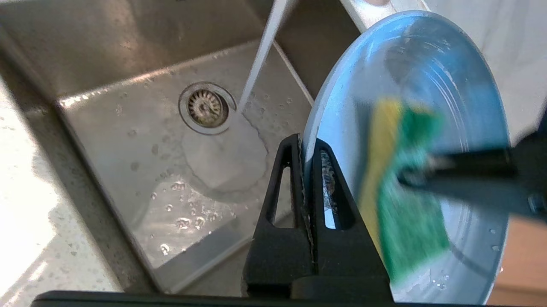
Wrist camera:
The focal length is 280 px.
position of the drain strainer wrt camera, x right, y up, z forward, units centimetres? (-13.1, 11.0, 55.0)
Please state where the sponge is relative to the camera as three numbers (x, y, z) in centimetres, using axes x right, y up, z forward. (8.4, -3.6, 18.2)
